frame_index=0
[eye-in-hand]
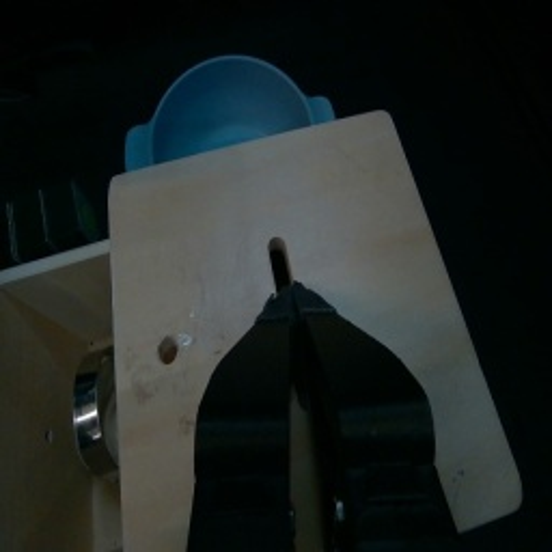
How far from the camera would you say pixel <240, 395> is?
Pixel <240, 395> sits 7.7 cm from the camera.
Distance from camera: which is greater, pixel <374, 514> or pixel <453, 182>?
Comparing how far pixel <374, 514> and pixel <453, 182> are from the camera, the farther is pixel <453, 182>.
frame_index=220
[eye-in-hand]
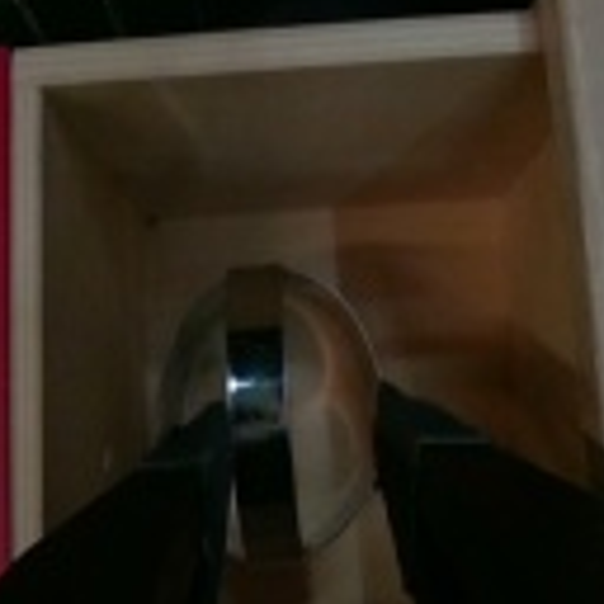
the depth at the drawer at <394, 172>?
Measured from the camera, the drawer at <394, 172> is 19.5 cm away.
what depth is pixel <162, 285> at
Pixel <162, 285> sits 22.0 cm from the camera.
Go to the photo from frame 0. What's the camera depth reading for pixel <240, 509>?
In camera coordinates, pixel <240, 509> has a depth of 6.7 cm.
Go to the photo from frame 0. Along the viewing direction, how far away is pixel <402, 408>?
The z-distance from the camera to pixel <402, 408> is 7.2 cm.
